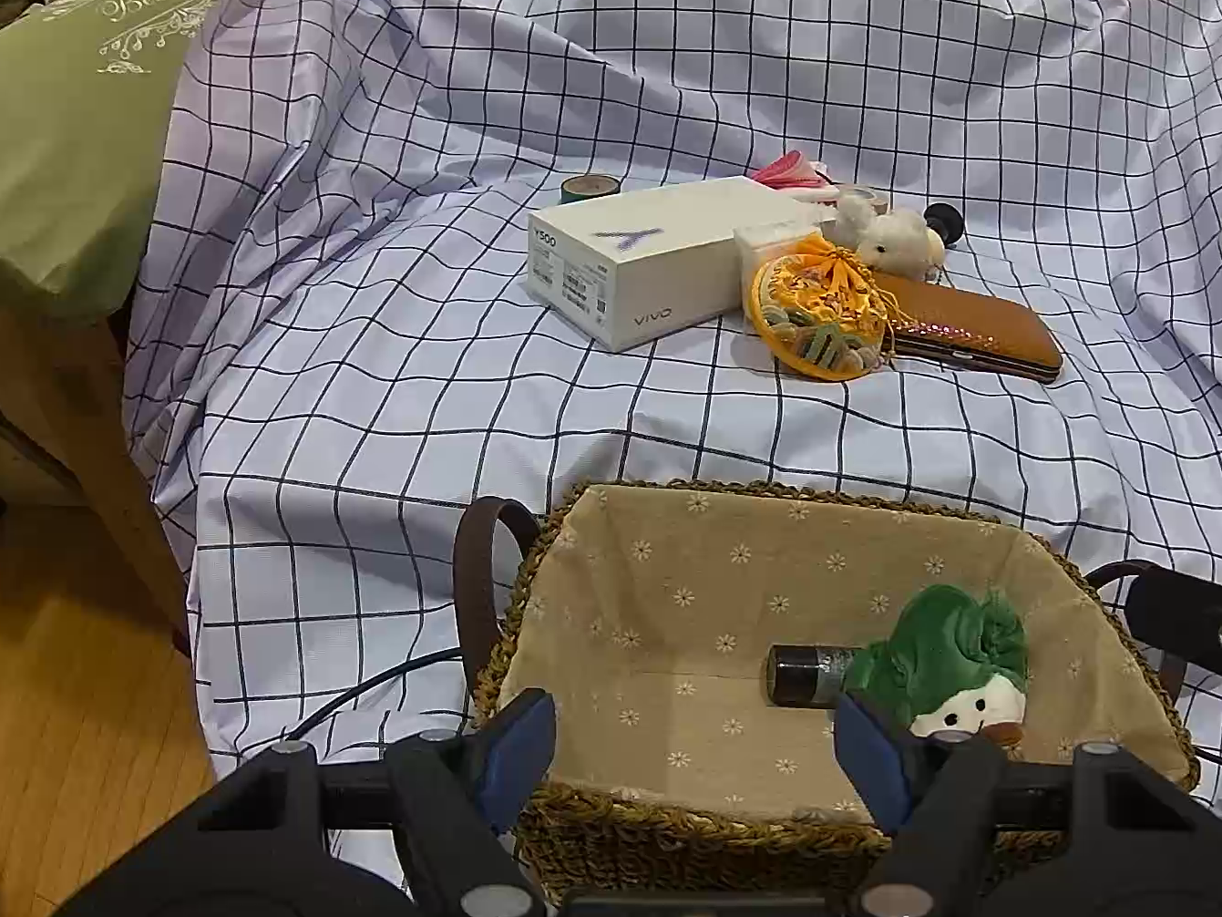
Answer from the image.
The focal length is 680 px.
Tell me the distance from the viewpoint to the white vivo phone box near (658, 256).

Seen from the camera, the white vivo phone box near (658, 256) lies at a depth of 33 cm.

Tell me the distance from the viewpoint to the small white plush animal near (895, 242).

Seen from the camera, the small white plush animal near (895, 242) lies at a depth of 41 cm.

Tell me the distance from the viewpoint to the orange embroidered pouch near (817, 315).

Seen from the camera, the orange embroidered pouch near (817, 315) lies at a depth of 32 cm.

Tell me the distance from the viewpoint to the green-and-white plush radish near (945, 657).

Seen from the camera, the green-and-white plush radish near (945, 657) lies at a depth of 27 cm.

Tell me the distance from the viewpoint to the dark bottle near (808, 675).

Seen from the camera, the dark bottle near (808, 675) lies at a depth of 30 cm.

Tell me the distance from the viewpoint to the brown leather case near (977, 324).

Seen from the camera, the brown leather case near (977, 324) lies at a depth of 39 cm.

